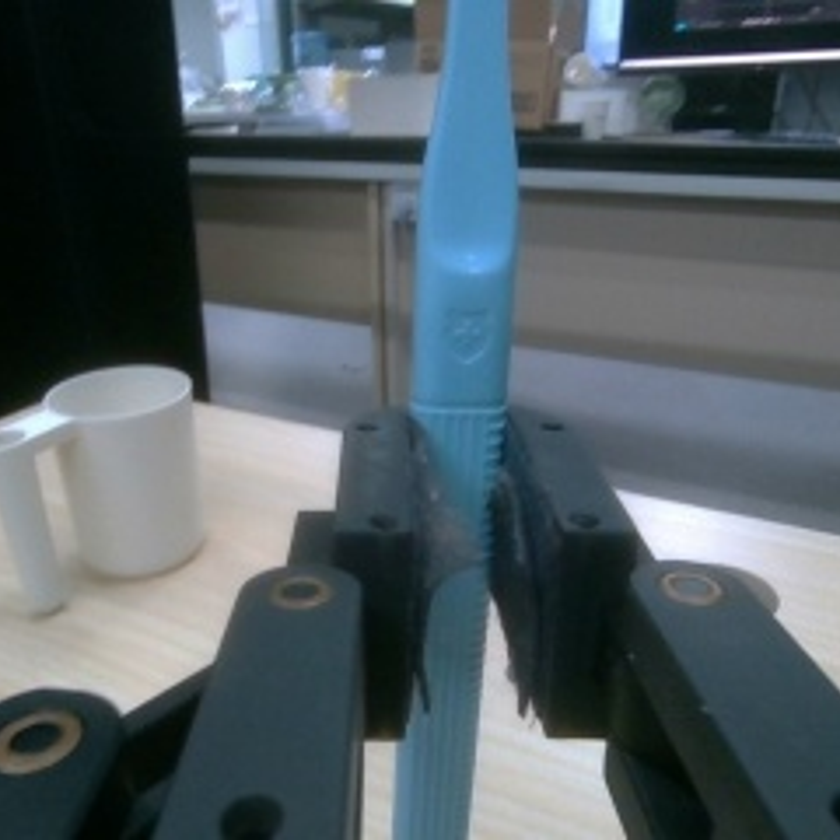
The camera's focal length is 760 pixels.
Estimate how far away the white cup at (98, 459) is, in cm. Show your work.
Physical span ≈ 11.3 cm
Edges: (72, 380), (138, 580)
Span in the image = sqrt((138 - 72)^2 + (580 - 380)^2) = 211 px
Distance = focal length * physical span / span in the image = 760 * 11.3 / 211 = 40.7 cm
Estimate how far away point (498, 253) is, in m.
0.08
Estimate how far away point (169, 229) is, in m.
1.41
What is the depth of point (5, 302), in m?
1.33
